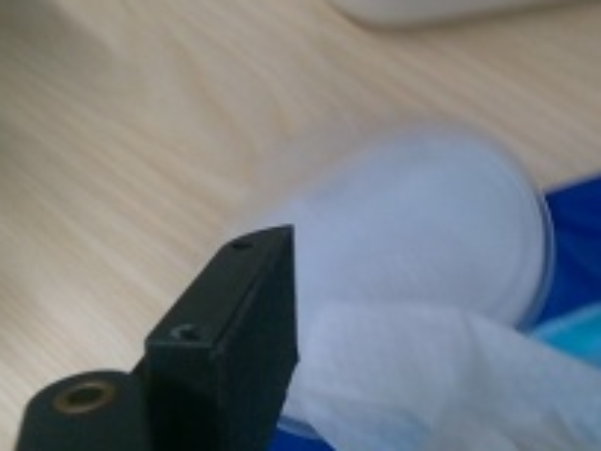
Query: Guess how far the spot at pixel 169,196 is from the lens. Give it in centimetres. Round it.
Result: About 22 centimetres.
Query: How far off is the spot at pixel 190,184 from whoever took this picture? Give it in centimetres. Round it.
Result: About 22 centimetres.
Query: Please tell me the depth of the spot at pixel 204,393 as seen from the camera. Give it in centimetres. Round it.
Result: About 7 centimetres.
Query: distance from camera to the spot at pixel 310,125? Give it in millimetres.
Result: About 218 millimetres.
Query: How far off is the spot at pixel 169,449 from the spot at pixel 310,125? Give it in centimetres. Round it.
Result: About 16 centimetres.
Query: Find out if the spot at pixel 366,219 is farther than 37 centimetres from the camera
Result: No.
